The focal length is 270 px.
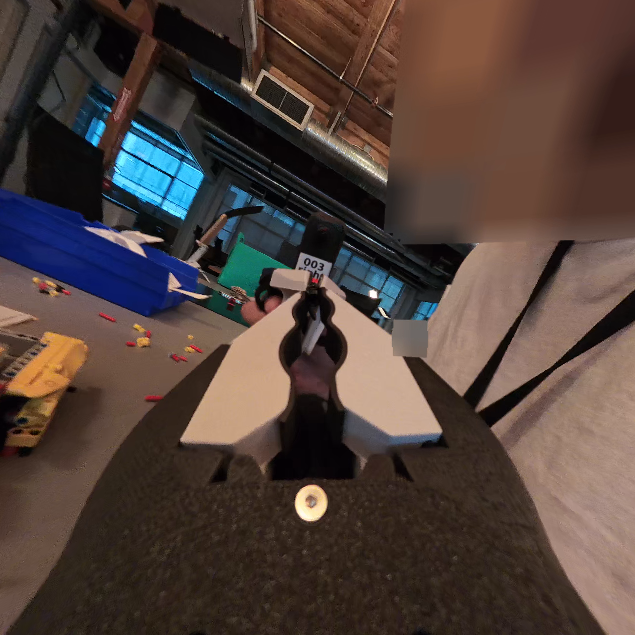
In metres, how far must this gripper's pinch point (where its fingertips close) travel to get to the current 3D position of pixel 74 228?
0.511

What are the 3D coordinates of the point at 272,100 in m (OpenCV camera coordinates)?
(-0.520, -2.523, 3.091)

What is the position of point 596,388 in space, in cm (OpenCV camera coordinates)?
(18.1, 4.6, 17.3)

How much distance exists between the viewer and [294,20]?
2.869 m

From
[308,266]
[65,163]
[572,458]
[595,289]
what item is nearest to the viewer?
[572,458]

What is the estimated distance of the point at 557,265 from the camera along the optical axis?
24.3 cm

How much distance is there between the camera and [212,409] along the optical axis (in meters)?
0.071

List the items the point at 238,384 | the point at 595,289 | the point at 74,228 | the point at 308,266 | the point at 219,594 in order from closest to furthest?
the point at 219,594, the point at 238,384, the point at 595,289, the point at 308,266, the point at 74,228

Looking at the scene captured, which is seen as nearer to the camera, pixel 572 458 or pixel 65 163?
pixel 572 458

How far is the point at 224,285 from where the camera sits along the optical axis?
1.472 m

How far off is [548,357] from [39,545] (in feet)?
1.136

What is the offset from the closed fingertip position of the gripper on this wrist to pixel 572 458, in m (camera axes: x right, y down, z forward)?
(0.158, 0.101, 0.012)

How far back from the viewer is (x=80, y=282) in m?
0.463

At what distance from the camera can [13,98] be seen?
3404mm

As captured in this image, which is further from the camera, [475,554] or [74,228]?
[74,228]

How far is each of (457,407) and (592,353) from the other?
0.631ft

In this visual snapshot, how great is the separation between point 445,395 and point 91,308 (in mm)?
521

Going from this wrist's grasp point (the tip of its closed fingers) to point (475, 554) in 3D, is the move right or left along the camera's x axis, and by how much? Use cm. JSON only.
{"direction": "right", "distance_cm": 2.6}

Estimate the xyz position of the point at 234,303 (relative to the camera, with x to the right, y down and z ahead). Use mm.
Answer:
(-339, -59, 1095)

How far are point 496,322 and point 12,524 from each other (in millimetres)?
380

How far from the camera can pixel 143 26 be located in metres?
3.353

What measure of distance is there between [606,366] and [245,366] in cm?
23.1

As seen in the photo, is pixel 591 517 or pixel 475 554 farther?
pixel 591 517

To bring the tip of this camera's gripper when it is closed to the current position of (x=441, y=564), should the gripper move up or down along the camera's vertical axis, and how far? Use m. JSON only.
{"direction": "down", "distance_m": 0.054}

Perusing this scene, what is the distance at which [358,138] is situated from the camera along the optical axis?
3.860 metres

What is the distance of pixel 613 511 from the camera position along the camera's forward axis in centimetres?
13.9

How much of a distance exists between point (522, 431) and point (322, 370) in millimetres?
182
